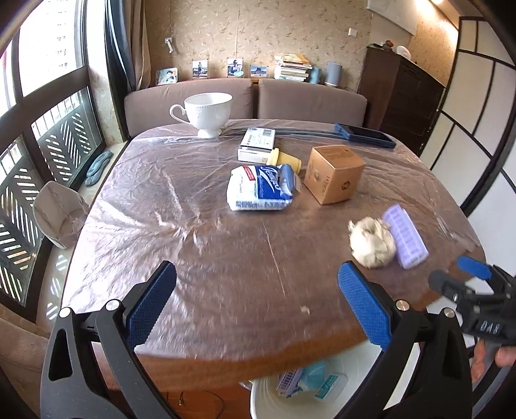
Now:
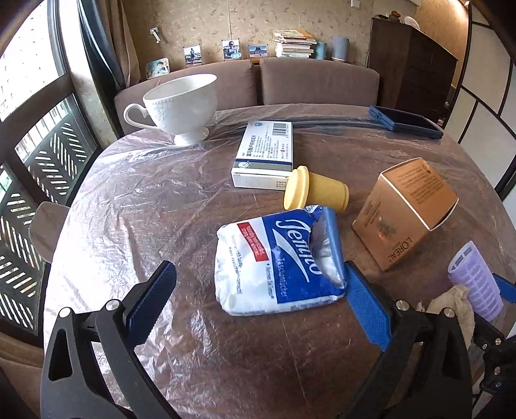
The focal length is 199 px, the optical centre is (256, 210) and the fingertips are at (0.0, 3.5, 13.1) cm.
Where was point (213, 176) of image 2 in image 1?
[225, 154]
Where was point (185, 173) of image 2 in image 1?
[207, 152]
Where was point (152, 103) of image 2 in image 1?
[195, 106]
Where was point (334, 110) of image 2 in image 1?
[309, 125]
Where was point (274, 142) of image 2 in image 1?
[263, 139]
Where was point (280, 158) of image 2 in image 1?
[265, 147]
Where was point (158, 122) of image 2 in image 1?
[193, 120]
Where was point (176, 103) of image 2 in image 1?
[208, 109]
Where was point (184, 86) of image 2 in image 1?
[208, 99]
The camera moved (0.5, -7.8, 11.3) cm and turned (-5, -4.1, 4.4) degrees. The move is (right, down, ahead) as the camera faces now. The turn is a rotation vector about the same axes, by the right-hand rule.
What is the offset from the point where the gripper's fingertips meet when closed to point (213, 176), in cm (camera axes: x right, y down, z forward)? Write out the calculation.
Same point in image 1: (225, 154)
Lens distortion: small
Corrected for the turn = (225, 154) rotated by (5, 4.1, -4.4) degrees = (234, 137)
Shift in y = 137 − 176 = -39 px
Pixels from centre = 137 − 210 = -73 px
Depth = (focal length × move down − pixels from centre × move ahead) ÷ shift = (199 × (-7.8) − (-73) × 11.3) ÷ (-39) = (-1552.2 − (-824.9)) ÷ (-39) = -727.3 ÷ (-39) = 18.6 cm
Right of the camera = (x − centre x) × depth ÷ focal length = (213 − 256) × 18.6 ÷ 199 = -4.0 cm
Down from the camera = (y − centre y) × depth ÷ focal length = (176 − 210) × 18.6 ÷ 199 = -3.2 cm
Offset = (right, down, depth) − fingertips = (-4.0, -3.2, 18.6) − (0.0, 3.5, 13.1) = (-4.0, -6.7, 5.5) cm
Between the fingers? no
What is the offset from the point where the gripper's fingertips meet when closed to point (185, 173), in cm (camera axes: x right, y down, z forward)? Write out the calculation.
Same point in image 1: (207, 152)
Lens distortion: too large to triangulate
Depth by eye ≈ 18.4 cm
Right of the camera ≈ -6.9 cm
Down from the camera ≈ -3.6 cm
Offset = (right, down, depth) − fingertips = (-6.9, -3.6, 18.4) − (0.0, 3.5, 13.1) = (-6.9, -7.1, 5.3) cm
Between the fingers? no
